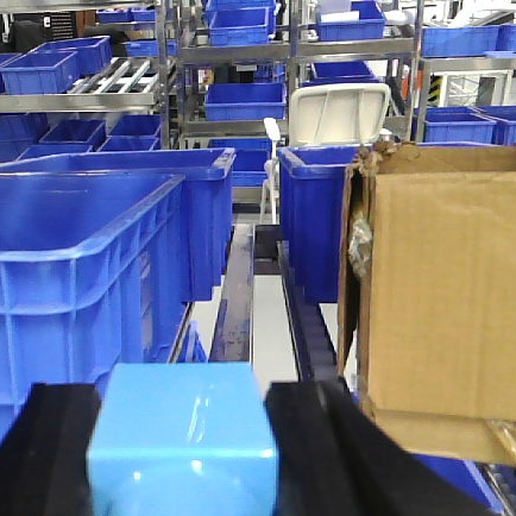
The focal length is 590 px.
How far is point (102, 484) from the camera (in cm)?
9.1
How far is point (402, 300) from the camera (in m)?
0.380
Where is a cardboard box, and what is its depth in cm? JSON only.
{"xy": [453, 306], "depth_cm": 37.3}
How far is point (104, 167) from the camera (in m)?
1.152
